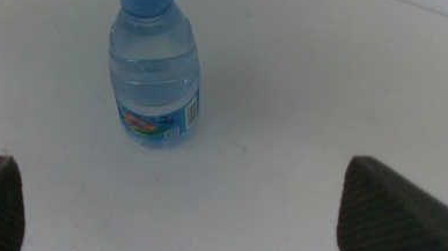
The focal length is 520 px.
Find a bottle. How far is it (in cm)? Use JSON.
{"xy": [154, 58], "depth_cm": 32.6}
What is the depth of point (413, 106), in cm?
44.5
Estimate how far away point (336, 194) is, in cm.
39.9
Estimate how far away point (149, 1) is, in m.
0.288
